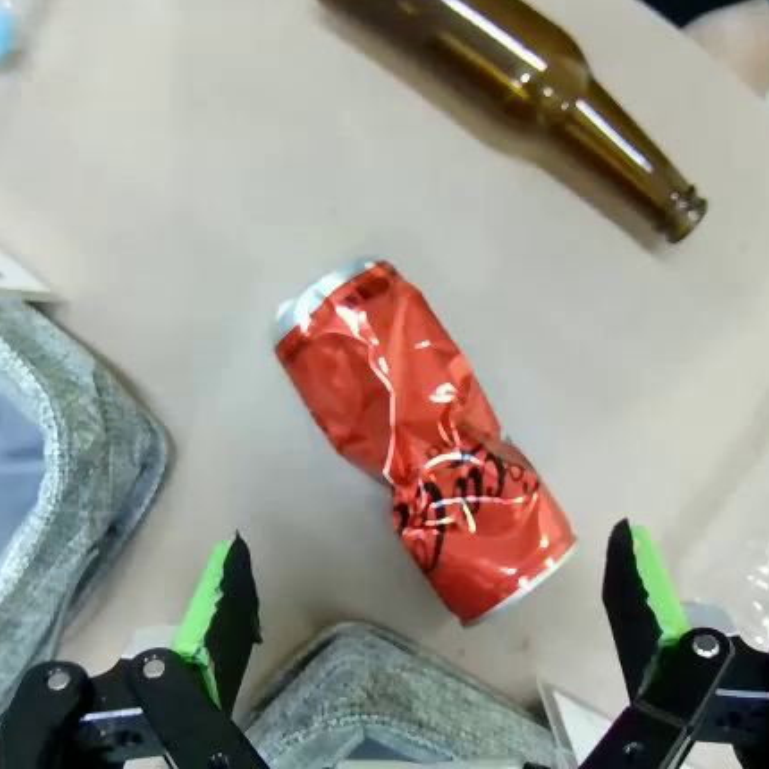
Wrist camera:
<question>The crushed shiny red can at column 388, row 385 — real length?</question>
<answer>Roughly 11.9 cm.</answer>
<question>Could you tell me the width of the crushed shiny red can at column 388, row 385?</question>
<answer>Somewhere near 4.5 cm.</answer>
